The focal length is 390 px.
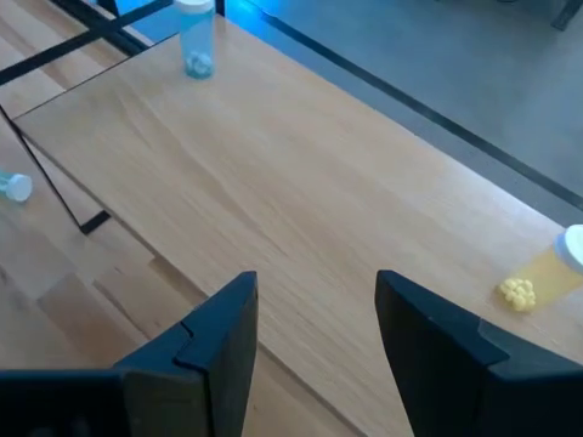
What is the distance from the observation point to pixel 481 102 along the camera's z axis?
1.939 meters

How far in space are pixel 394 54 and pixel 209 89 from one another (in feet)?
6.573

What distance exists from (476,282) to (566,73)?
250.5cm

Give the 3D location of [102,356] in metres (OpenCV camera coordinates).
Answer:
(-0.159, 0.116, 0.326)

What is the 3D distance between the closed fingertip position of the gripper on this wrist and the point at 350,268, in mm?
130

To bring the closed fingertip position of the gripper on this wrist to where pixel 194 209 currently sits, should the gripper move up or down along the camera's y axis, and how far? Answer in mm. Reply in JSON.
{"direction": "up", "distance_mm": 24}

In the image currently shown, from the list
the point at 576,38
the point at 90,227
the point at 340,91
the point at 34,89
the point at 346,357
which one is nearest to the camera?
the point at 346,357

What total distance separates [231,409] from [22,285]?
0.359 m

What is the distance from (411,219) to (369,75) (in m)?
1.845

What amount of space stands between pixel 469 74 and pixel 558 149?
57.5cm

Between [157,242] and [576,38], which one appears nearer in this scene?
[157,242]

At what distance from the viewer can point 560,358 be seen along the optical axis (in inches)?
2.45

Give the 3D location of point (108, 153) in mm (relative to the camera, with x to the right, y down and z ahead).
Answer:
(-122, -43, 258)

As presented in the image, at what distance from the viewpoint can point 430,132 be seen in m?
1.777

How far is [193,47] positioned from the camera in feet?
0.949

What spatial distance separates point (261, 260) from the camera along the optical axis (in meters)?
0.231

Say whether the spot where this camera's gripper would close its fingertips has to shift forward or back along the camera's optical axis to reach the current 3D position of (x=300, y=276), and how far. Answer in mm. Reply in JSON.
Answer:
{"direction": "forward", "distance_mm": 120}

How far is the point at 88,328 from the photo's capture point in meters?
0.336

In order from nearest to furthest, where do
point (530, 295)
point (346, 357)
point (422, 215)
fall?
point (346, 357) → point (530, 295) → point (422, 215)

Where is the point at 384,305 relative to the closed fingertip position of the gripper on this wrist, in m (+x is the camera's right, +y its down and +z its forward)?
(0.014, 0.003, -0.011)

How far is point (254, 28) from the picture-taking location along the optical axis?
2030mm

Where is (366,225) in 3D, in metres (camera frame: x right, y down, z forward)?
(0.048, 0.004, 0.254)

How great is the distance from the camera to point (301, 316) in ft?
0.708

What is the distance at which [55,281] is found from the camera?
354mm

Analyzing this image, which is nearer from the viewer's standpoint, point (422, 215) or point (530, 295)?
point (530, 295)

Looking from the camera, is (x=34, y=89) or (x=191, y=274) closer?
(x=191, y=274)

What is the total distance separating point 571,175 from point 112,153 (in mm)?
2021
